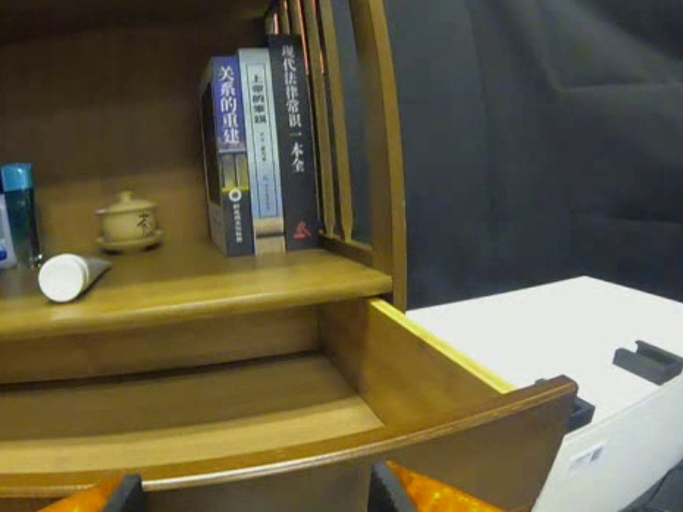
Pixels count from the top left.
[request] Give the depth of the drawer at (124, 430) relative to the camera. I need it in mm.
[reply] 352 mm.
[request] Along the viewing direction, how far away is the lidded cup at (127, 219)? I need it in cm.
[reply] 56.9 cm.
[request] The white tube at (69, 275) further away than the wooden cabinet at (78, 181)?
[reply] No.
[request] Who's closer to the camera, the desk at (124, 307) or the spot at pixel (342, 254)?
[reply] The desk at (124, 307).
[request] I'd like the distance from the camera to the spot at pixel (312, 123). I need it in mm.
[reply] 530 mm.
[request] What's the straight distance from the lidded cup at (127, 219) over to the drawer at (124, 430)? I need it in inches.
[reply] 12.9 in.
